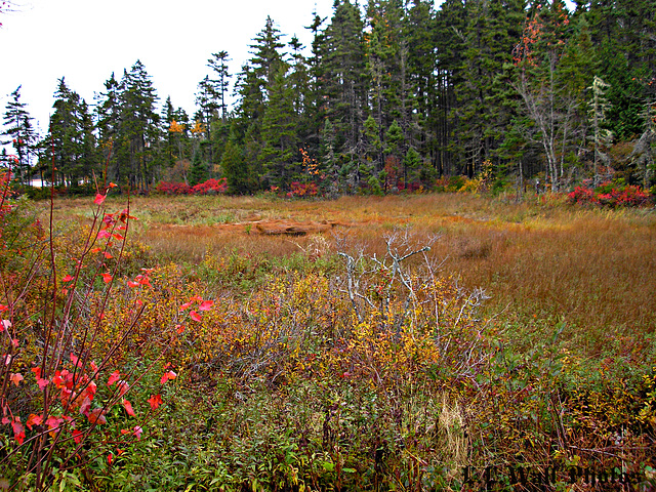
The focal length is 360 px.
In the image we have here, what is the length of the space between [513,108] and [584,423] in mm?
27466

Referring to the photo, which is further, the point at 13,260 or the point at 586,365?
the point at 13,260

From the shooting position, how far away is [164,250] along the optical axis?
7.96 meters

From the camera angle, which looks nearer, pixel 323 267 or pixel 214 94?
pixel 323 267

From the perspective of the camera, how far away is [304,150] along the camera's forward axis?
32531 millimetres

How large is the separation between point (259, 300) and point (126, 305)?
1388 mm

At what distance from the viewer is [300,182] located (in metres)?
29.7

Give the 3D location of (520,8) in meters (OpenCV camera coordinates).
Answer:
(14.07, -17.37, 26.33)

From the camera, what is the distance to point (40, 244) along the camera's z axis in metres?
4.69

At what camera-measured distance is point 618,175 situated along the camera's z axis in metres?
18.9

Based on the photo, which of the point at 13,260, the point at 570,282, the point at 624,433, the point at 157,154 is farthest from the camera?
the point at 157,154

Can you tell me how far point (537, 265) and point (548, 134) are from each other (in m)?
19.9

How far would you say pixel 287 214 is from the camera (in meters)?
18.5

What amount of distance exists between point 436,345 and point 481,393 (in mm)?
537

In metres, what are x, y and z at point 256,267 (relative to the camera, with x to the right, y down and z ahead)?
(-1.42, 0.42, 7.17)

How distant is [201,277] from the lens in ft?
20.7

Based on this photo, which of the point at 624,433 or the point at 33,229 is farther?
the point at 33,229

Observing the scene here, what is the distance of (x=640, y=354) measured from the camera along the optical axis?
3.65 m

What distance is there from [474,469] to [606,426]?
35.5 inches

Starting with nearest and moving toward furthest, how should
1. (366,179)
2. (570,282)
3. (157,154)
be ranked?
(570,282), (366,179), (157,154)

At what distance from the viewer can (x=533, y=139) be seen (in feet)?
70.6

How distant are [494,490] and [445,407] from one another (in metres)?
0.55

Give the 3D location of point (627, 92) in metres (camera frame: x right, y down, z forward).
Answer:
(20.25, -10.35, 24.28)
